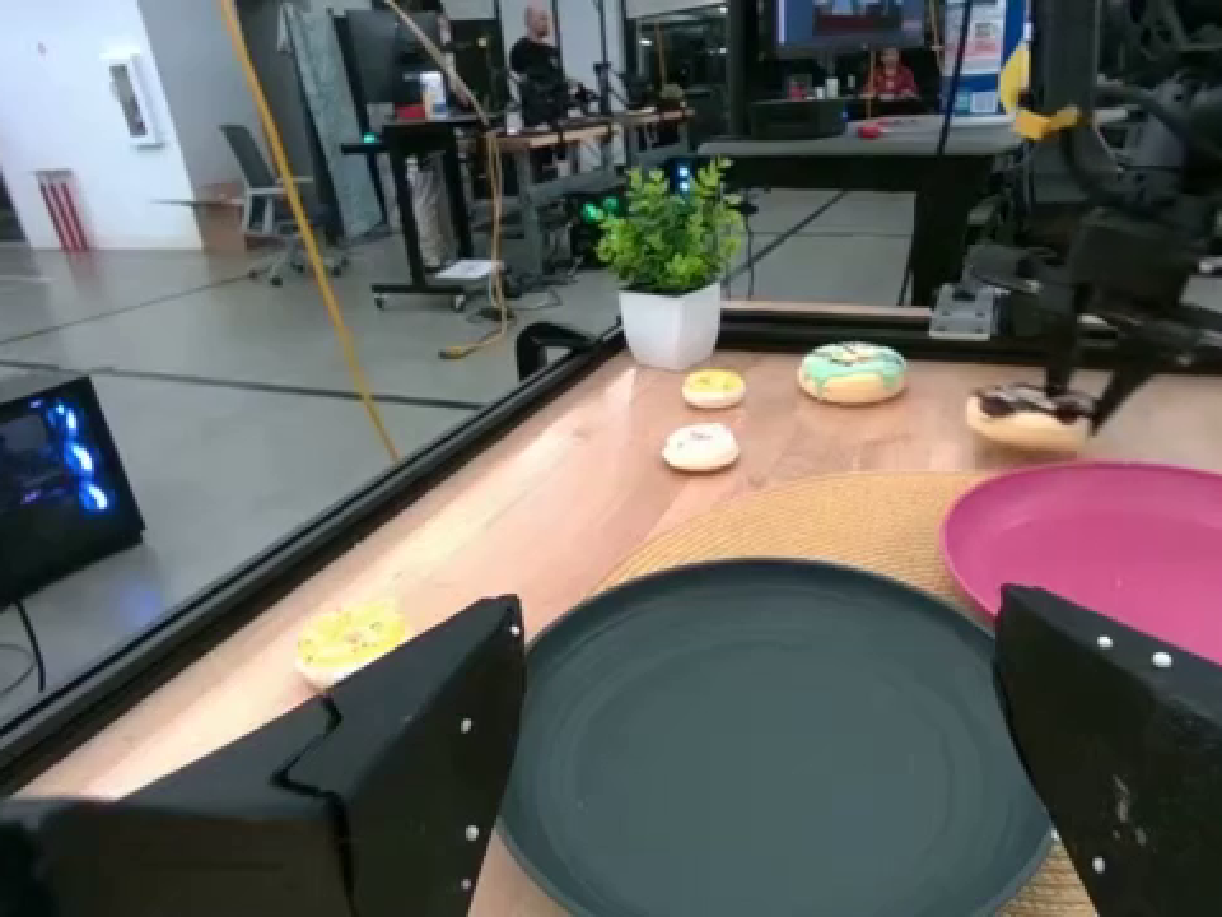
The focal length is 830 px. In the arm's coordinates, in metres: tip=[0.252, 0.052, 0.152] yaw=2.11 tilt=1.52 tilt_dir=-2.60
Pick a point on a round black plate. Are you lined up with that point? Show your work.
Round black plate: pixel (767, 767)
Going straight down, the gripper lands: below the image
Offset right in the image: about 0.014 m
Offset up in the image: about 0.133 m
Image right, in the arm's axes = (cos(yaw), sin(yaw)) = (cos(2.11), sin(2.11)) = (-0.513, 0.858)
Image up, in the arm's axes = (-sin(yaw), cos(yaw)) = (-0.858, -0.513)
Move = offset right * image right + offset up * image up = 0.014 * (-0.513, 0.858) + 0.133 * (-0.858, -0.513) = (-0.121, -0.056) m
Target = tip + move = (0.252, 0.052) + (-0.121, -0.056) = (0.131, -0.004) m
Length of the move = sqrt((-0.121)^2 + (-0.056)^2) = 0.133 m
Lined up (within 0.02 m)? 0.133 >= 0.02, so no
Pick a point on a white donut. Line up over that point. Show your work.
White donut: pixel (701, 447)
Going straight down, the gripper lands: below the image
Offset right in the image: about -0.003 m
Offset up in the image: about 0.411 m
Image right, in the arm's axes = (cos(yaw), sin(yaw)) = (cos(2.11), sin(2.11)) = (-0.513, 0.858)
Image up, in the arm's axes = (-sin(yaw), cos(yaw)) = (-0.858, -0.513)
Move = offset right * image right + offset up * image up = -0.003 * (-0.513, 0.858) + 0.411 * (-0.858, -0.513) = (-0.351, -0.213) m
Target = tip + move = (0.252, 0.052) + (-0.351, -0.213) = (-0.099, -0.161) m
Length of the move = sqrt((-0.351)^2 + (-0.213)^2) = 0.411 m
Lined up to begin with (within 0.02 m)? 0.411 >= 0.02, so no
